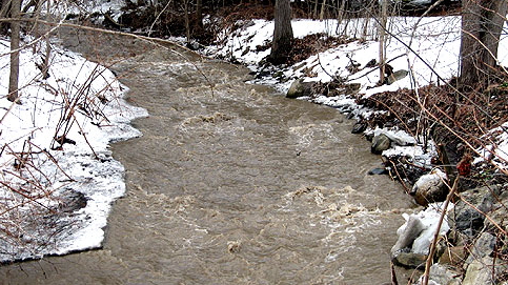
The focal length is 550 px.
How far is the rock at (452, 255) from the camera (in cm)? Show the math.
Endpoints: (440, 255), (466, 255)
Actual size ≈ 28.3 cm
Apparent size = 466 - 440 = 26 px
Distance = focal length * actual size / apparent size = 550 * 28.3 / 26 = 598.7 cm
